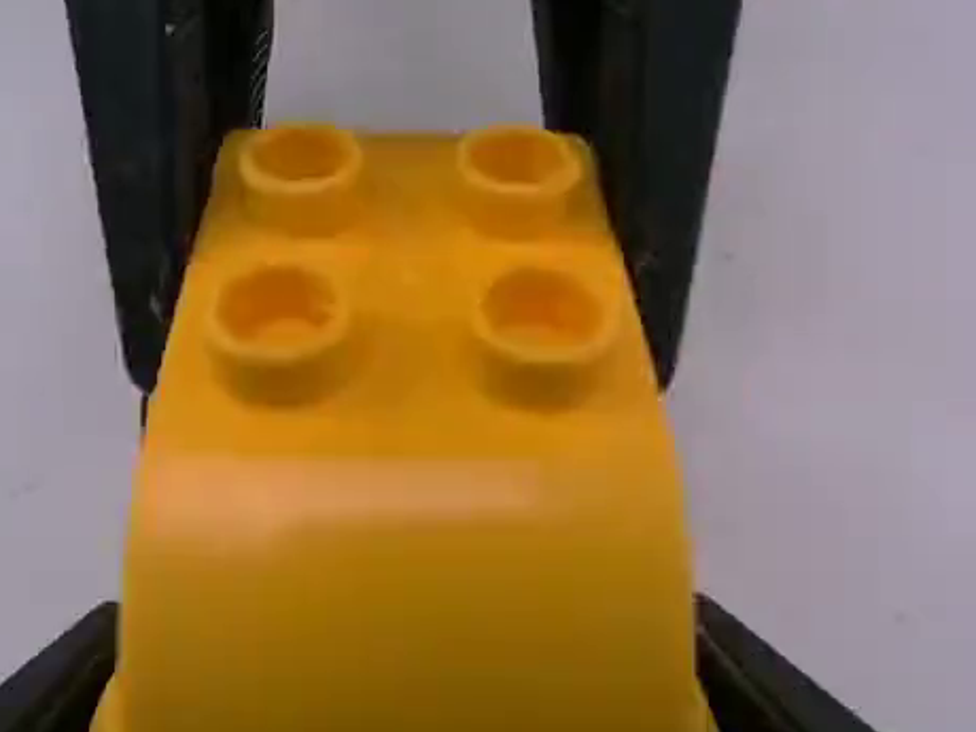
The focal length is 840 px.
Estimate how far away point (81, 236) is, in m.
0.154
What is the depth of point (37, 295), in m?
0.145
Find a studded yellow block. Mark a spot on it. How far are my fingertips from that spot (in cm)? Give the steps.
Where the fingertips would meet: pixel (411, 648), depth ≈ 9.5 cm
Studded yellow block: pixel (406, 607), depth ≈ 5.1 cm
Forward = object depth − fingertip depth = 5.1 − 9.5 = -4.4 cm
Right of the fingertips ≈ -0.1 cm
Down from the fingertips ≈ -1.9 cm
Distance = √(forward² + right² + down²) = √((-4.4)² + (-0.1)² + (-1.9)²) = 4.8 cm
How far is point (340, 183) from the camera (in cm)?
6.6
